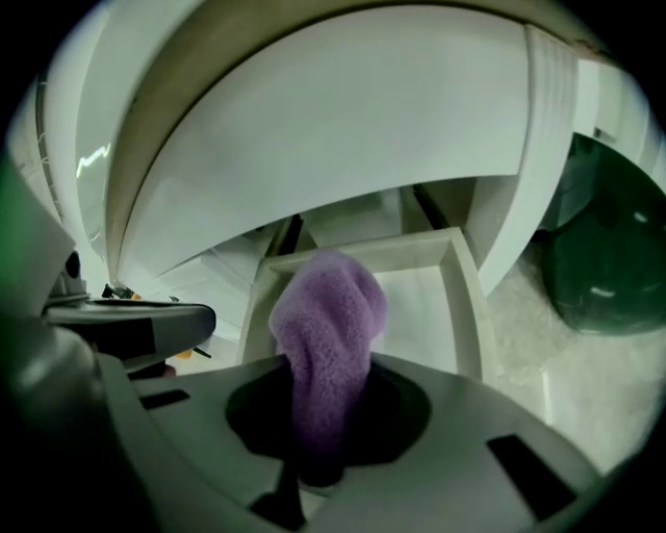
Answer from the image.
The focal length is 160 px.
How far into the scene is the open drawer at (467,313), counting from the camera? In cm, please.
11.1 cm.
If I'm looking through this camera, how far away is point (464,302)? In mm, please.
118 mm.
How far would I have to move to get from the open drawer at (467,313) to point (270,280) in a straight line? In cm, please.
23.3 cm.
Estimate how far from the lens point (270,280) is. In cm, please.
21.3 cm.
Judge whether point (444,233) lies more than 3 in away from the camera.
Yes.
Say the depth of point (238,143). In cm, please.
6.3 cm.
